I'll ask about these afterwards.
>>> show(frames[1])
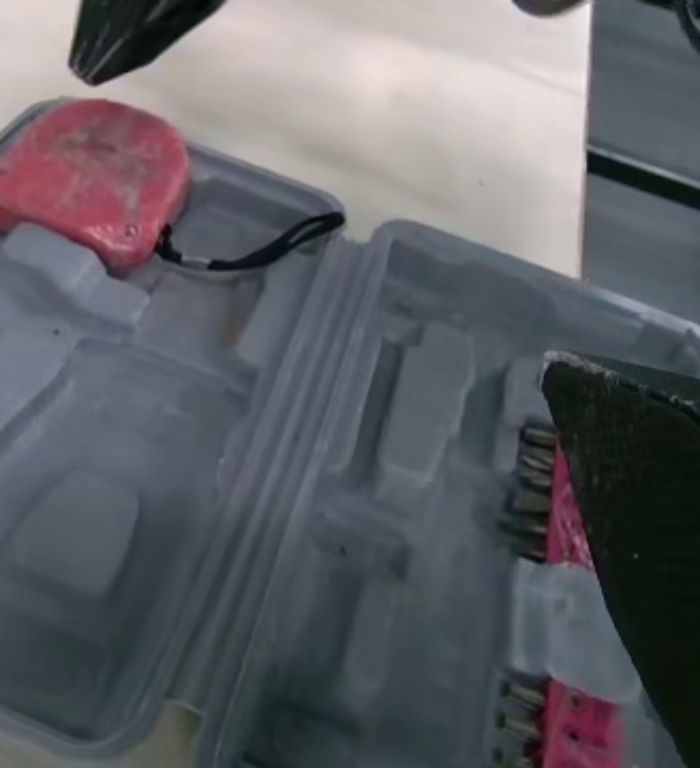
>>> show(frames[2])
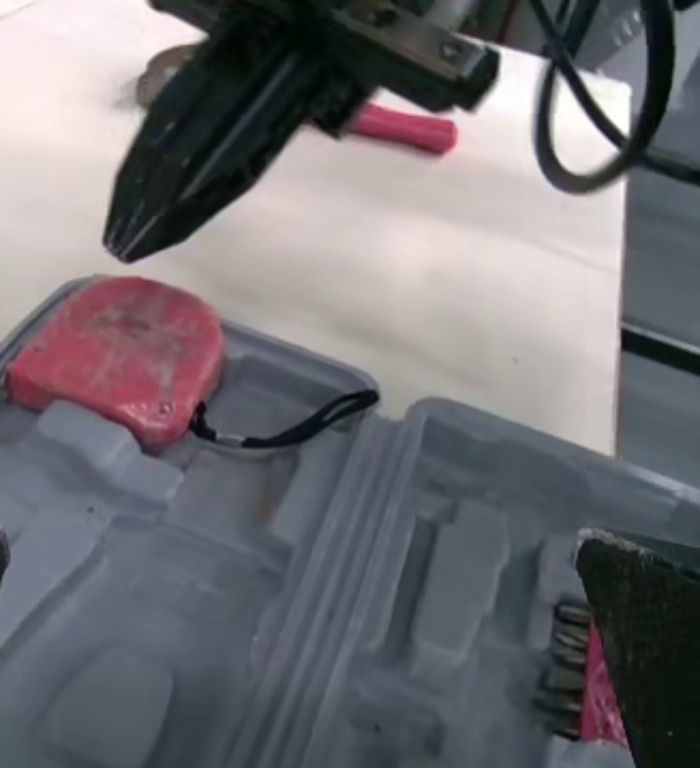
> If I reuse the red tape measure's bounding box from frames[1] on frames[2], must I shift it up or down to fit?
down
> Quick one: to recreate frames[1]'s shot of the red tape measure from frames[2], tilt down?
yes
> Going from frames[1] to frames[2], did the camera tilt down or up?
up
